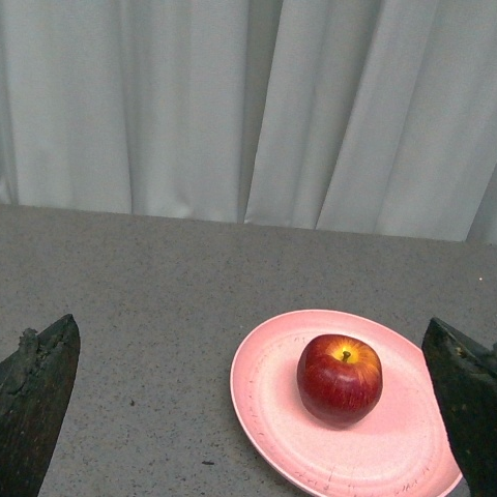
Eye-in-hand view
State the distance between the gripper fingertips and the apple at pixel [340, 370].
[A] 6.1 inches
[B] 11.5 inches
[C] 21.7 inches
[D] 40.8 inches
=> B
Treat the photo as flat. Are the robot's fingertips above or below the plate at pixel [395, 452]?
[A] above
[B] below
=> A
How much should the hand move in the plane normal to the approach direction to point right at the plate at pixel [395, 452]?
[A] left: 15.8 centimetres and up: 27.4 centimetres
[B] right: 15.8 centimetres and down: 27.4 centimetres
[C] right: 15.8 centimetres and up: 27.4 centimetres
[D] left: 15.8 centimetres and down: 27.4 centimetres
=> B
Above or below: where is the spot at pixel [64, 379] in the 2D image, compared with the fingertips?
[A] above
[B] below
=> B
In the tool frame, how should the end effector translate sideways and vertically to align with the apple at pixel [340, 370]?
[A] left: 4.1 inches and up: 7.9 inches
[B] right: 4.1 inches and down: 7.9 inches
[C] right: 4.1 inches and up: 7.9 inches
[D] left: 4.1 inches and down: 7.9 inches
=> B
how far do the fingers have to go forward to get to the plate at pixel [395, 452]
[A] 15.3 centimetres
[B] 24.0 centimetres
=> A
